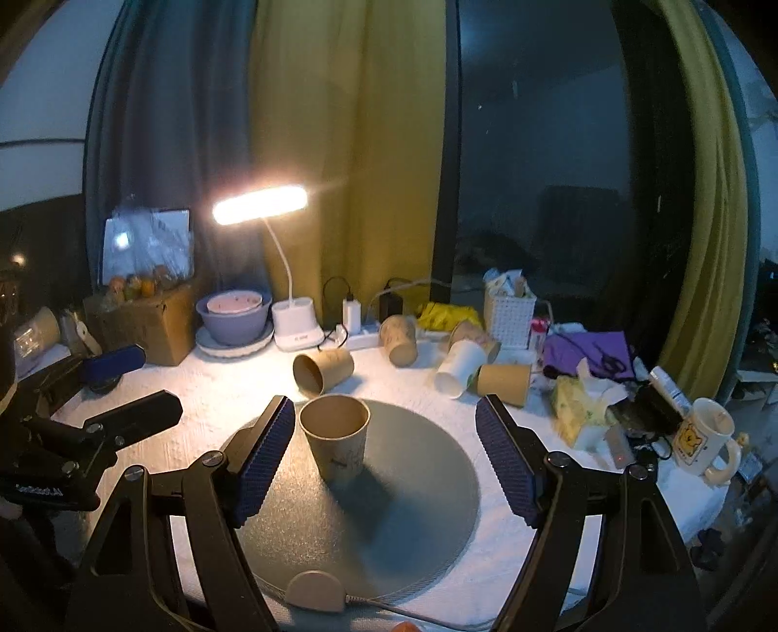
If the picture stays fixed, which way must the frame move to put the grey bowl seen at <233, 330> in the centre, right or left? Answer: left
Which direction, right or left, in the image should the desk lamp be carried to place it onto the white cup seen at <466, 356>? Answer: right
Suppose a bug flipped the camera feed horizontally. Would the white cup then show up to the right or left of the desk lamp? Answer: left
